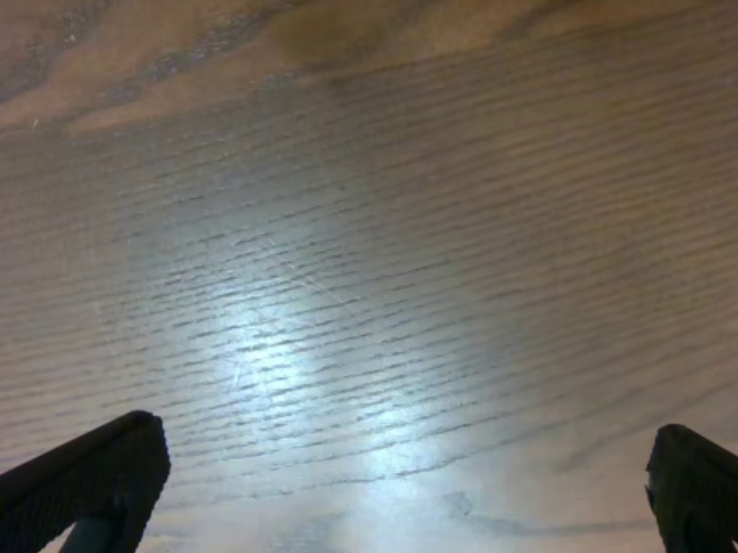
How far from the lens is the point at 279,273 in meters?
0.19

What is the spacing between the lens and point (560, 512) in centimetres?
23.5

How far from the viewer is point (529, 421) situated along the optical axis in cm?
21.5

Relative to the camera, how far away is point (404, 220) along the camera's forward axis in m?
0.18

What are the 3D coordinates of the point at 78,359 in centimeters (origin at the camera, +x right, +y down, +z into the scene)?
(-11.3, 3.2, 20.9)

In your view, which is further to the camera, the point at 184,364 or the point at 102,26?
the point at 184,364

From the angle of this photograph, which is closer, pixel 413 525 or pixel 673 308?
pixel 673 308

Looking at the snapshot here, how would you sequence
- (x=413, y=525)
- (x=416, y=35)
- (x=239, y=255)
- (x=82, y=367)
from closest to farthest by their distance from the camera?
(x=416, y=35) → (x=239, y=255) → (x=82, y=367) → (x=413, y=525)

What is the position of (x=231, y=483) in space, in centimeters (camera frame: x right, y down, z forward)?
(-6.0, 9.1, 23.2)

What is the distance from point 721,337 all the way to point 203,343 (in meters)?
0.20

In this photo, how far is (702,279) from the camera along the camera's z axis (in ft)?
0.62

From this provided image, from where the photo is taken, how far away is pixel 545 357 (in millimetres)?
203

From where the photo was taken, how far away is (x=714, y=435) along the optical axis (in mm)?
216

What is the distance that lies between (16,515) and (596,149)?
0.17 m

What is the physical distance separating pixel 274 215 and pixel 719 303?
0.17 meters

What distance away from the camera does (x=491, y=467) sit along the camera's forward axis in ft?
0.74

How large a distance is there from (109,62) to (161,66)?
0.02 meters

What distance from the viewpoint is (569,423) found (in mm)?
215

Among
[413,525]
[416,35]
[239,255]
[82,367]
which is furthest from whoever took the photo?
[413,525]

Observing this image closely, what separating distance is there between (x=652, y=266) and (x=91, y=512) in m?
0.19

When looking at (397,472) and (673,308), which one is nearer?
(673,308)

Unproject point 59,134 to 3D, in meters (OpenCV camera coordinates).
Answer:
(-0.101, -0.047, 0.175)

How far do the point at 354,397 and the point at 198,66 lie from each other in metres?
0.13
